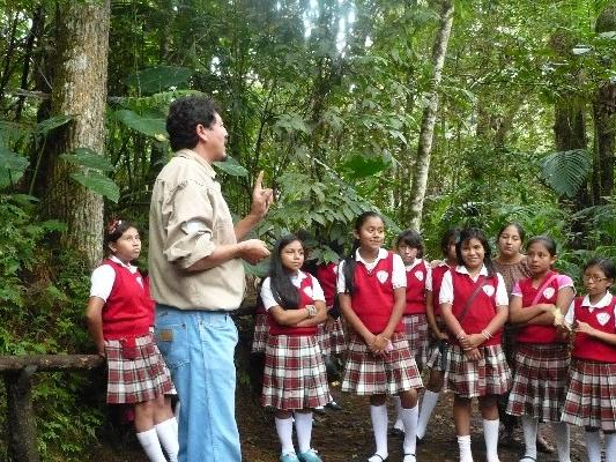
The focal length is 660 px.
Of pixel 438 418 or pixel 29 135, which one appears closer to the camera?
pixel 29 135

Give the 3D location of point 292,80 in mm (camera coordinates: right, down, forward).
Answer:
(-135, -1352, 5944)

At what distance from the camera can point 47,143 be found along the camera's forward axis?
490 centimetres

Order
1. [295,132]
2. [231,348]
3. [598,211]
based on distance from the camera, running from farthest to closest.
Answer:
[598,211] → [295,132] → [231,348]

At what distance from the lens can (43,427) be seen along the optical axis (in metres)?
3.92

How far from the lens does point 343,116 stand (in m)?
5.88

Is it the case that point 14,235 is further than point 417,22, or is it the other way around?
point 417,22

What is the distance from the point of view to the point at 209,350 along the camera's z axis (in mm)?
2452

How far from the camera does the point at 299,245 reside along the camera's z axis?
4.86 m

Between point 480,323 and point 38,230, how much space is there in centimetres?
310

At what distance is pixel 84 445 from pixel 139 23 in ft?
12.2

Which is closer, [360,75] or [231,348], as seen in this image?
[231,348]

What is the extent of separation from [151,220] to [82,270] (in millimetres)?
2454

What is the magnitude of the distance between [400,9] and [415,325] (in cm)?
291

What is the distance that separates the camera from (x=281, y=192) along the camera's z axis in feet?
18.7

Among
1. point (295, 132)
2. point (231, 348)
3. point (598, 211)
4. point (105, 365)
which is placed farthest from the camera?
point (598, 211)

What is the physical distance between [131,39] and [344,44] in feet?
6.29

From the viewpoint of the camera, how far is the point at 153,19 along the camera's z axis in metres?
5.92

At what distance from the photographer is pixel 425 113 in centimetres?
818

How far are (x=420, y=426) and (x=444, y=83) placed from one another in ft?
15.0

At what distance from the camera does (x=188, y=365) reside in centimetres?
242

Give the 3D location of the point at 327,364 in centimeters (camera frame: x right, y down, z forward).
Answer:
(20, 138, 688)

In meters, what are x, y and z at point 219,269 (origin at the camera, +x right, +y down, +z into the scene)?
(-0.33, 0.15, 2.48)
